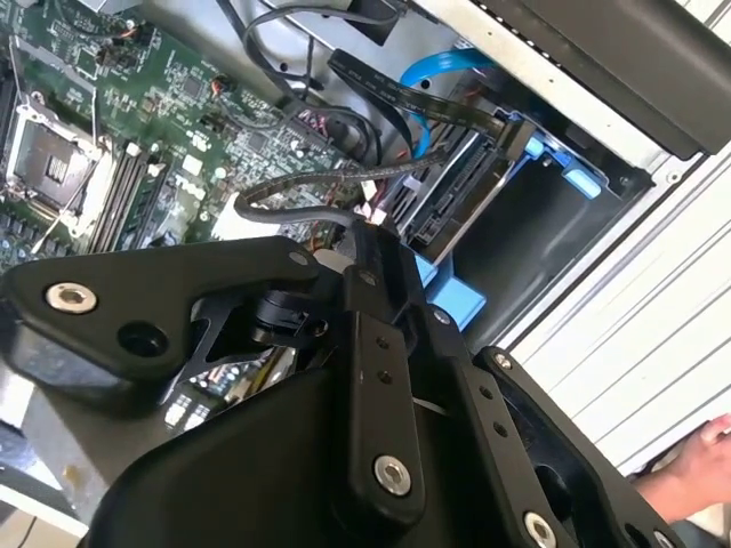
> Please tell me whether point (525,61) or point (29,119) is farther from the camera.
point (29,119)
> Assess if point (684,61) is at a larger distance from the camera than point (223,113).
no
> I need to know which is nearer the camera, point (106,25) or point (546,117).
point (546,117)
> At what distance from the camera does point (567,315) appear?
38.7 cm
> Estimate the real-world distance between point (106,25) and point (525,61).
30.0 cm
